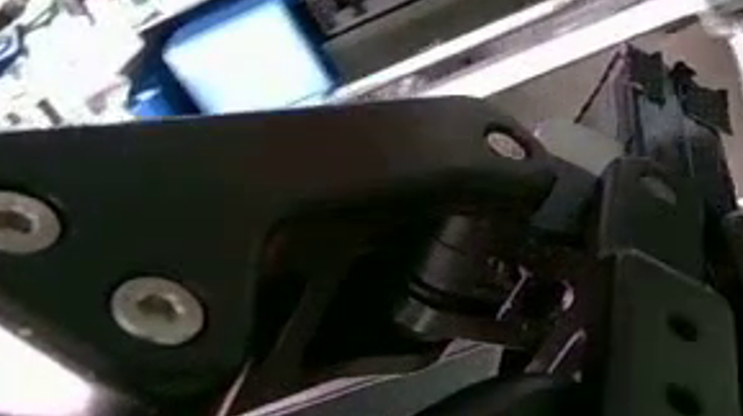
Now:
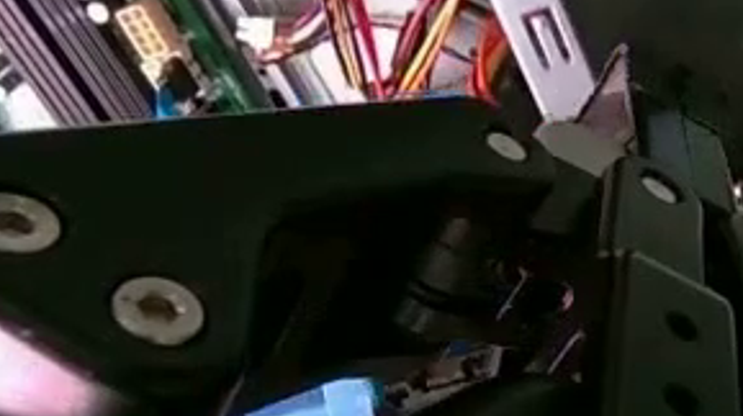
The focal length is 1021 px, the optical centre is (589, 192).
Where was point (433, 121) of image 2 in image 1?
on the gripper
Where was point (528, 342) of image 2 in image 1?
on the gripper
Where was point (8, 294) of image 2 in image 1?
on the gripper
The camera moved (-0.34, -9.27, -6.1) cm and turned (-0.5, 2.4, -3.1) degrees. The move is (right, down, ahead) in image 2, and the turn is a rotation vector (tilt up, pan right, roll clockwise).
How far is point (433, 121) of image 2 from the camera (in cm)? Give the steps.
Match in image 1: it moves with the camera, so can't triangulate
Depth by eye: about 11.0 cm
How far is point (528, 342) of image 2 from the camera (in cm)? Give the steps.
Match in image 1: it moves with the camera, so can't triangulate
Depth by eye: about 11.5 cm
